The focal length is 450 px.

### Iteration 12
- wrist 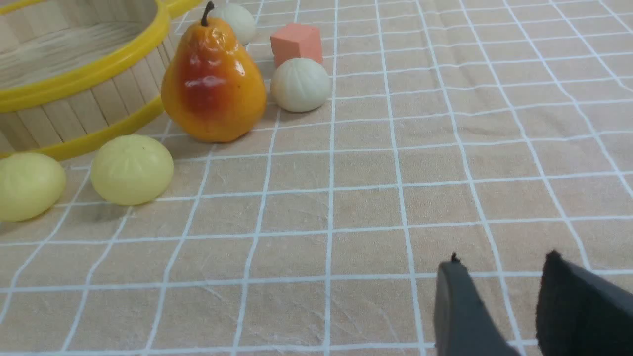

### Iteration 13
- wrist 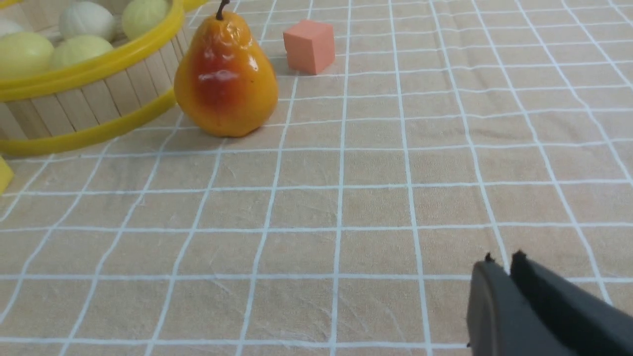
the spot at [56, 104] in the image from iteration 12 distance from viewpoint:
0.35 meters
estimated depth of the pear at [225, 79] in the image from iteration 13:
0.32 meters
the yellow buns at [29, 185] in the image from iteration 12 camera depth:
0.31 meters
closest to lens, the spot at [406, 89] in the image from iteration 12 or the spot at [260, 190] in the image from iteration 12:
the spot at [260, 190] in the image from iteration 12
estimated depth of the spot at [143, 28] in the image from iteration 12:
0.49 meters
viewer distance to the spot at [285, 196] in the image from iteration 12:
0.30 meters
